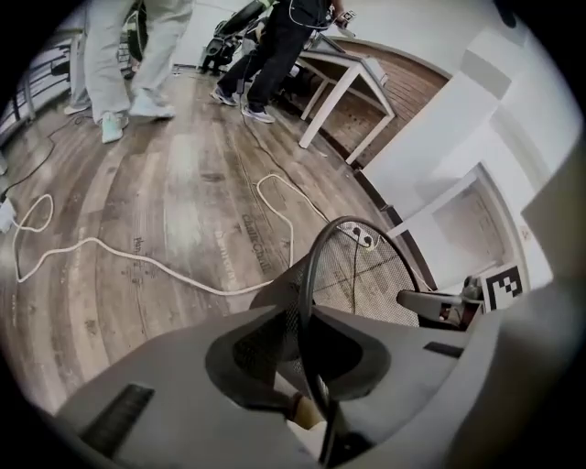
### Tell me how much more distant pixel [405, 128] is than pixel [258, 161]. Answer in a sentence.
Depth difference is 184 mm.

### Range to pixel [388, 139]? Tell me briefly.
Close to 1059 mm.

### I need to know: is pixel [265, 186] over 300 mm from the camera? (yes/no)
yes

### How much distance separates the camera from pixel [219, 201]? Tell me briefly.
Approximately 398 mm.

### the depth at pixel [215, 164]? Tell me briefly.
Maybe 467 mm.

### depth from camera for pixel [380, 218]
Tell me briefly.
Looks like 1039 mm.

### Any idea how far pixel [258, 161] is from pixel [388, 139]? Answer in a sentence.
It's about 1348 mm.

